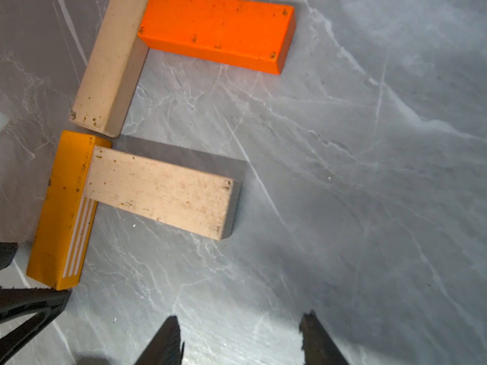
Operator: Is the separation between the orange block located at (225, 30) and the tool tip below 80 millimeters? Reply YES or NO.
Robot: NO
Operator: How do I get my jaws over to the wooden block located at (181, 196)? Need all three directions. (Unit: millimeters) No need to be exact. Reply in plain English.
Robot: 33 millimeters left, 20 millimeters up and 56 millimeters forward in the gripper frame.
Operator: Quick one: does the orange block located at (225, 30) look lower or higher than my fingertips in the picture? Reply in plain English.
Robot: In the picture, the orange block located at (225, 30) appears higher than the fingertips.
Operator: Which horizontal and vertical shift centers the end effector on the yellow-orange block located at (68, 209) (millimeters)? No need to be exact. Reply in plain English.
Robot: 104 millimeters left and 4 millimeters up in the gripper frame.
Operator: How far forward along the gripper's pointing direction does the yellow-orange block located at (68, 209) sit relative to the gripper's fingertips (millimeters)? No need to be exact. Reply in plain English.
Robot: 69 millimeters from the fingertips.
